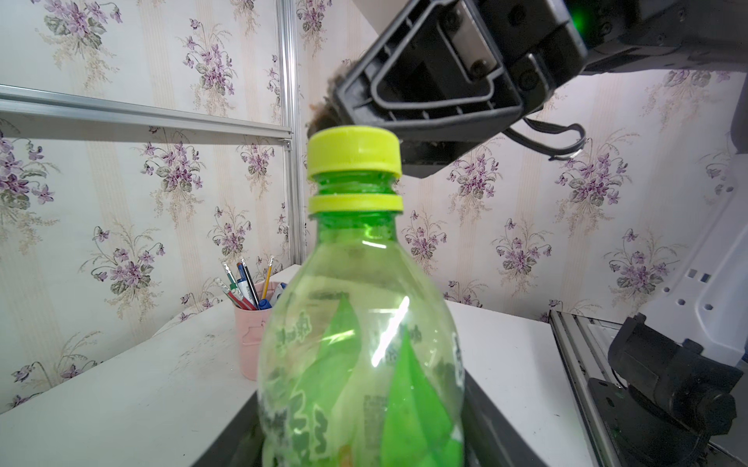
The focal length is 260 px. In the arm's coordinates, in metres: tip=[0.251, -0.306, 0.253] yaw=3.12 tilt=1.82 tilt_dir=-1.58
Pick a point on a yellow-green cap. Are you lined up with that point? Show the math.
Yellow-green cap: pixel (353, 152)
Going straight down, the gripper lands at: (369, 378)
Error right in the picture: about -0.007 m
Error up in the picture: about -0.007 m (measured in the arm's xy plane; from this camera angle, the point appears above the landing spot)
Picture right, in the arm's axes = (cos(yaw), sin(yaw)) = (cos(3.12), sin(3.12)) = (-1.000, 0.022)
Picture up, in the arm's axes = (-sin(yaw), cos(yaw)) = (-0.022, -1.000)
Move = error right * picture right + error up * picture up = -0.007 * (-1.000, 0.022) + (-0.007) * (-0.022, -1.000) = (0.007, 0.007) m
Goal = tip + move = (0.251, -0.306) + (0.007, 0.007) = (0.258, -0.299) m
Length of the move = sqrt(0.007^2 + 0.007^2) = 0.010 m
Lined up (within 0.02 m)? 0.010 < 0.02, so yes
